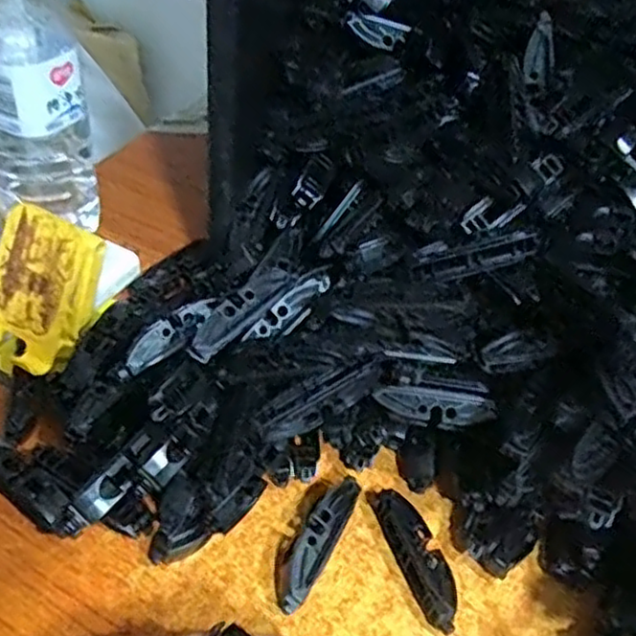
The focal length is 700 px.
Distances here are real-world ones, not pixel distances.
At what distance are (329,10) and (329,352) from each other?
0.25 metres

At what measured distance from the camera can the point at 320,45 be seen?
47.2cm

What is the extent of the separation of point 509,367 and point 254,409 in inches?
5.73

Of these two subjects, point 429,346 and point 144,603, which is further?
point 429,346

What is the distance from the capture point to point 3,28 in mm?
461

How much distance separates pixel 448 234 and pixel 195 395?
0.17 m

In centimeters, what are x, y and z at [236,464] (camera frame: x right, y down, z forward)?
(-4.3, 7.6, 36.5)

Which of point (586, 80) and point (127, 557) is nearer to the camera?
point (127, 557)

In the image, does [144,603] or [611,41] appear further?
[611,41]

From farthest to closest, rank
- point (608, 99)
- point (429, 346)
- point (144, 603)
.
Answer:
point (608, 99) > point (429, 346) > point (144, 603)

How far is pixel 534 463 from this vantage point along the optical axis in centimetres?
35.7

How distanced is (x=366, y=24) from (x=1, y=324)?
308mm

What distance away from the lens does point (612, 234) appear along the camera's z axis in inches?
15.95

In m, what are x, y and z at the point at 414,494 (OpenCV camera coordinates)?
(0.057, 0.105, 0.415)

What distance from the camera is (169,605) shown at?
352 mm

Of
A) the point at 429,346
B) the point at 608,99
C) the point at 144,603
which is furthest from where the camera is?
the point at 608,99

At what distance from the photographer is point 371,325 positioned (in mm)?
385

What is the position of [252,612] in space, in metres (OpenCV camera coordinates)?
(-0.033, 0.150, 0.356)

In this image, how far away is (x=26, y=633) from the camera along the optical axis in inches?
13.24

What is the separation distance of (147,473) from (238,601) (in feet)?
0.26

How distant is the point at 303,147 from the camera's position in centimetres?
47.0

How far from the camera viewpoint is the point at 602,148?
1.407ft
